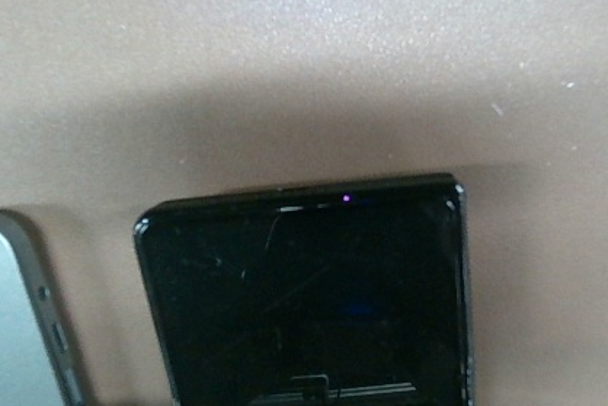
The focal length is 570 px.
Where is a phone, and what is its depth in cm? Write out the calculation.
Location: (310, 306)
Endpoints: (175, 395), (472, 379)
Size in pixels = sqrt((472 - 175)^2 + (395 - 379)^2) = 297 px
Actual size: about 7.0 cm
Distance = focal length * actual size / size in pixels = 570 * 7.0 / 297 = 13.4 cm
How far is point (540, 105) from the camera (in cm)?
12.8
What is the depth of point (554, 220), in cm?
13.6
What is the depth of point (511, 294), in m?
0.141
